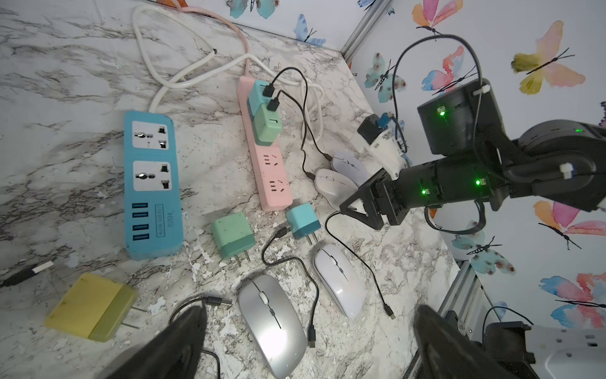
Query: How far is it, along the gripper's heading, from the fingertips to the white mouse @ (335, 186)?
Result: 30.2 centimeters
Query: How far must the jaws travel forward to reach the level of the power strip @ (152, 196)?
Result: 13.9 centimeters
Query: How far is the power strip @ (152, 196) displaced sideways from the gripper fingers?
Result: left by 16.4 centimeters
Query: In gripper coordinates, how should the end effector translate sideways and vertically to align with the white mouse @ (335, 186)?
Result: right by 5.7 centimeters / down by 8.3 centimeters
